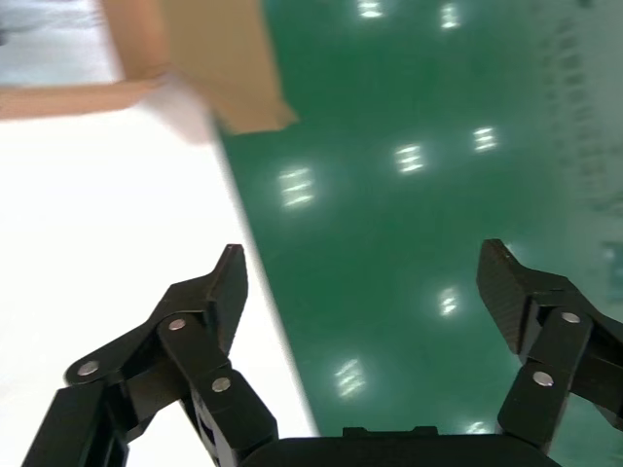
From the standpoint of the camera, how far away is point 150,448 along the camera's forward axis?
1.011 ft

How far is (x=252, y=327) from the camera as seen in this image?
0.376 m

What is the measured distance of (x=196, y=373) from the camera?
0.295ft

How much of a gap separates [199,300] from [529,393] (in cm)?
8.4

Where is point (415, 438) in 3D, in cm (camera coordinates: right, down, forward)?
(1.8, 3.5, 7.0)

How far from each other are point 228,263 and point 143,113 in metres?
0.236

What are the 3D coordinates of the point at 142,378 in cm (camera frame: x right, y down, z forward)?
(-3.9, 3.4, 10.0)

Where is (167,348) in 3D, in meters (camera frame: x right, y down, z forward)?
(-0.033, 0.026, 0.099)

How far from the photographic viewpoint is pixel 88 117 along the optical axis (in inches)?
11.86

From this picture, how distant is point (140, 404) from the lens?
0.334 feet

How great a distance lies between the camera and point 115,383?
0.094 metres

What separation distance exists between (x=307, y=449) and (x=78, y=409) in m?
0.046

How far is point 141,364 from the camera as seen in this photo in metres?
0.101

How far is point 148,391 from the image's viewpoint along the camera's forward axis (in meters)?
0.103

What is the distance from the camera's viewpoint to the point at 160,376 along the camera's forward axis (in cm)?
10.4
